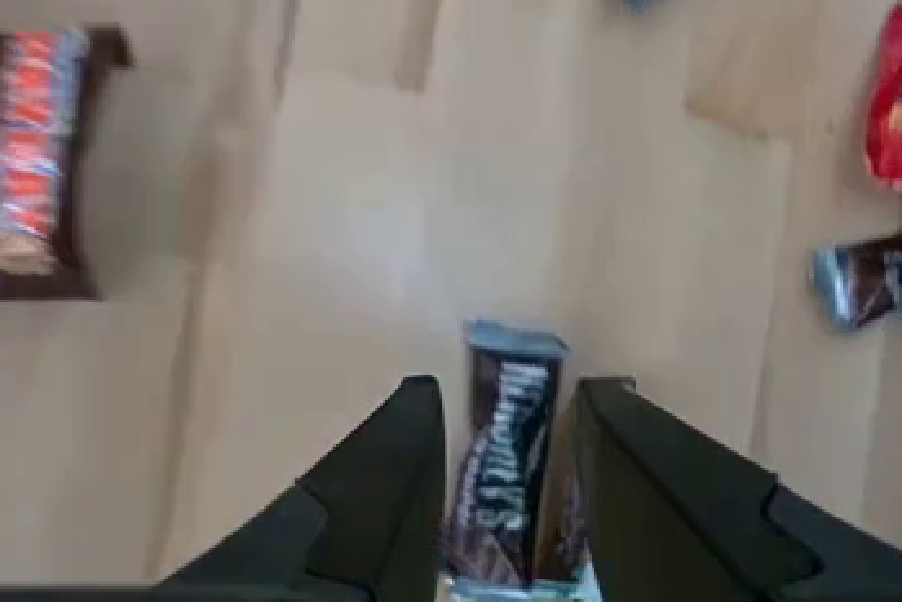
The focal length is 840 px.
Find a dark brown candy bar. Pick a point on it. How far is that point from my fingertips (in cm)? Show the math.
Where the fingertips would meet: at (514, 413), depth ≈ 11.0 cm
Dark brown candy bar: at (11, 259), depth ≈ 22.2 cm
Forward = object depth - fingertip depth = 22.2 - 11.0 = 11.2 cm
Right of the fingertips ≈ -12.3 cm
Down from the fingertips ≈ -2.1 cm
Total distance = sqrt(forward^2 + right^2 + down^2) = sqrt(11.2^2 + (-12.3)^2 + (-2.1)^2) = 16.8 cm
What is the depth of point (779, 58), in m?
0.29
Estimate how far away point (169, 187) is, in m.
0.25
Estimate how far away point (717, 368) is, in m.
0.28
